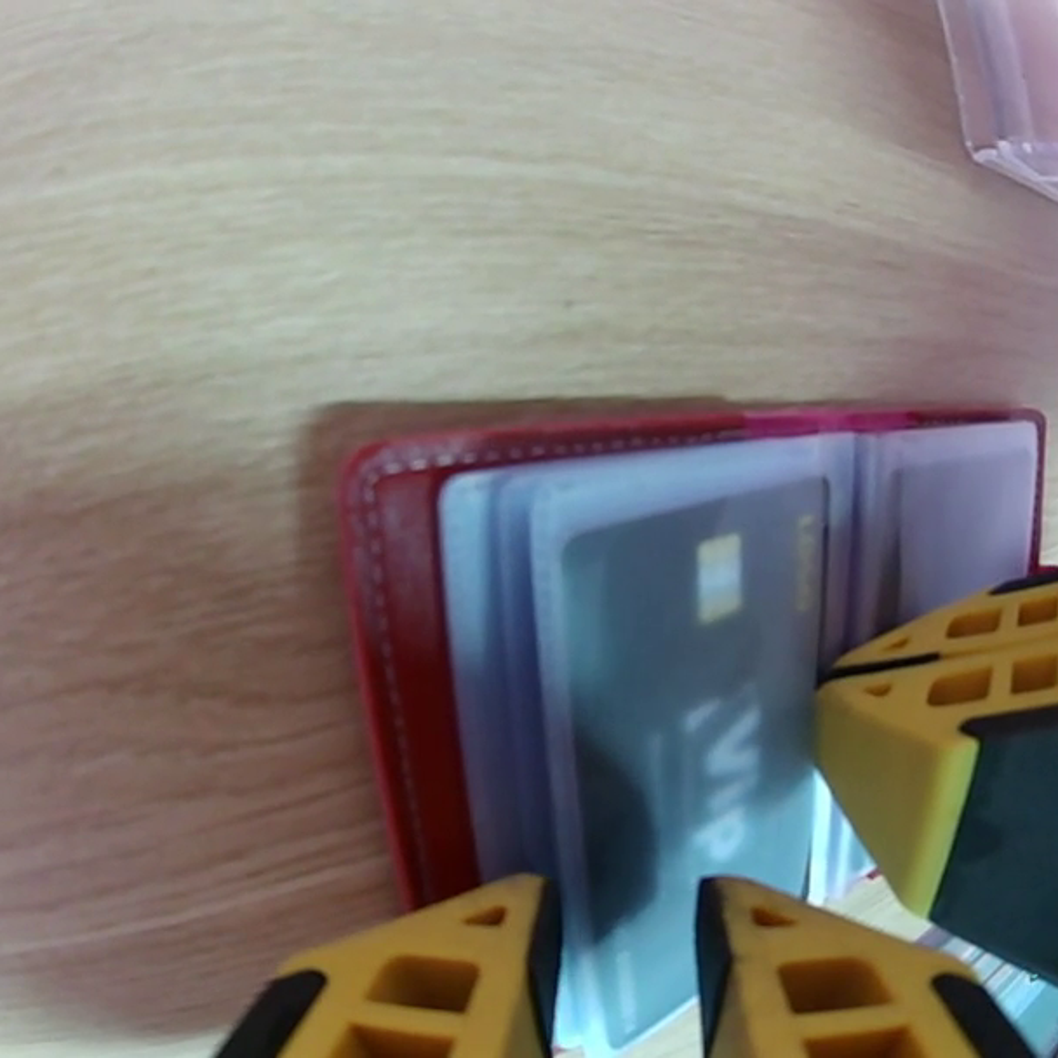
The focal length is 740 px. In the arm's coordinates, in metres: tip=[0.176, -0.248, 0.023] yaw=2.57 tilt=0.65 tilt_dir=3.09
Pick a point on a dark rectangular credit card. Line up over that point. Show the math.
Dark rectangular credit card: at (696, 696)
Going straight down, the gripper lands at: (601, 878)
Error right in the image ~ 0.016 m
Error up in the image ~ 0.025 m
Image right, in the arm's axes = (cos(yaw), sin(yaw)) = (cos(2.57), sin(2.57)) = (-0.841, 0.541)
Image up, in the arm's axes = (-sin(yaw), cos(yaw)) = (-0.541, -0.841)
Move = error right * image right + error up * image up = 0.016 * (-0.841, 0.541) + 0.025 * (-0.541, -0.841) = (-0.027, -0.012) m
New position = tip + move = (0.176, -0.248) + (-0.027, -0.012) = (0.149, -0.260) m
Distance to move = sqrt((-0.027)**2 + (-0.012)**2) = 0.030 m
Lined up before the move (within 0.02 m)? 0.030 >= 0.02, so no
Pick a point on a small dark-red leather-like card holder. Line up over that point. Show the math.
Small dark-red leather-like card holder: at (381, 696)
Going straight down, the gripper lands at: (601, 878)
Error right in the image ~ -0.027 m
Error up in the image ~ 0.030 m
Image right, in the arm's axes = (cos(yaw), sin(yaw)) = (cos(2.57), sin(2.57)) = (-0.841, 0.541)
Image up, in the arm's axes = (-sin(yaw), cos(yaw)) = (-0.541, -0.841)
Move = error right * image right + error up * image up = -0.027 * (-0.841, 0.541) + 0.030 * (-0.541, -0.841) = (0.006, -0.040) m
New position = tip + move = (0.176, -0.248) + (0.006, -0.040) = (0.182, -0.288) m
Distance to move = sqrt(0.006**2 + (-0.040)**2) = 0.040 m
Lined up before the move (within 0.02 m)? 0.040 >= 0.02, so no
